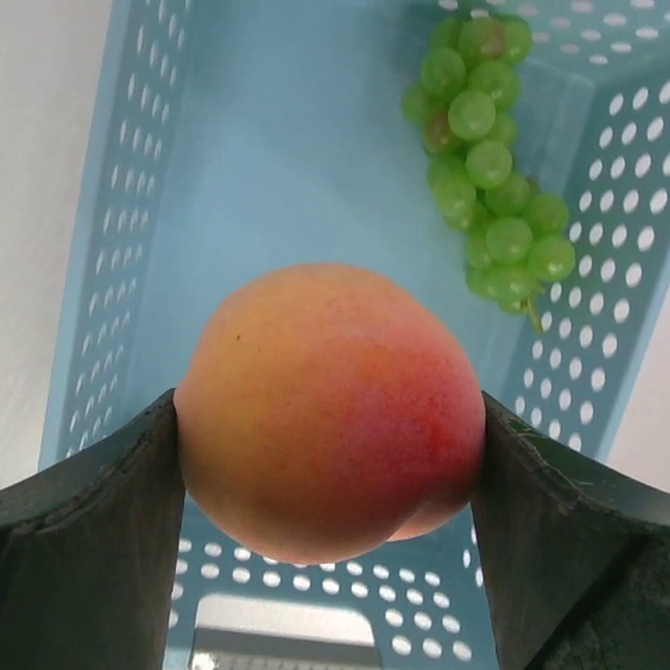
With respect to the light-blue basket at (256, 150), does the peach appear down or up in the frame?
down
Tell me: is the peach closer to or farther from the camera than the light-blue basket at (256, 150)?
closer
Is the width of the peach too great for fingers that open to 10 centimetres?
Nope
